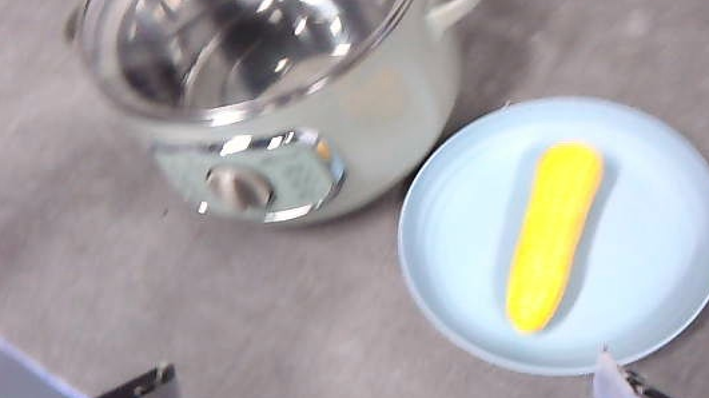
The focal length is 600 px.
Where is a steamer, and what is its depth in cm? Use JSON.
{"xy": [289, 66], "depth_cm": 49.6}
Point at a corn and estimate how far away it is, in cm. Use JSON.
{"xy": [552, 251], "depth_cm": 36.4}
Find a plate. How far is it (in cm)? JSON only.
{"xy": [662, 184], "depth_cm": 39.9}
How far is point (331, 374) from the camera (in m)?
0.40
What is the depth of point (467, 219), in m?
0.42
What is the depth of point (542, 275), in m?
0.36
